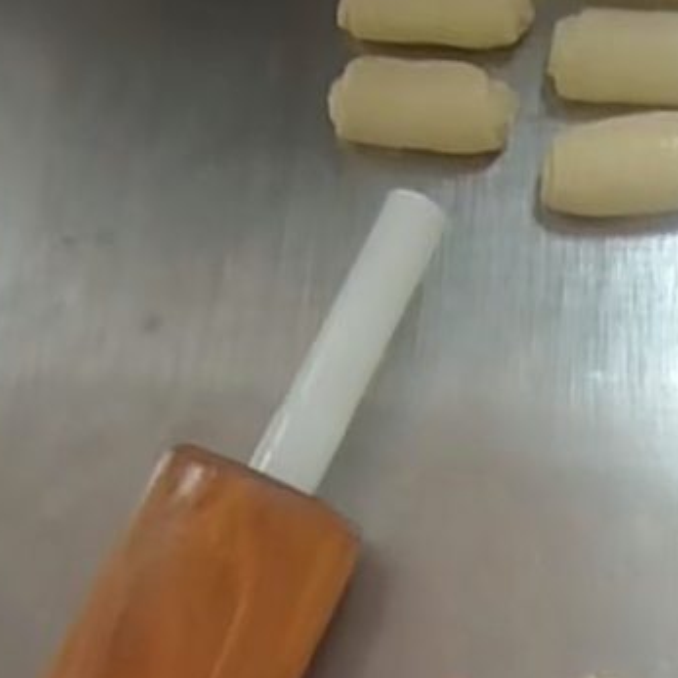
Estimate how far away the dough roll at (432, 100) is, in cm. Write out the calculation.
Edges: (327, 97), (515, 115)
Actual size ≈ 8.0 cm
Size in the image = √((515 - 327)² + (115 - 97)²) = 189 px
Focal length ≈ 1170 px
Distance from the camera = focal length · actual size / size in the image = 1170 · 8.0 / 189 = 49.5 cm
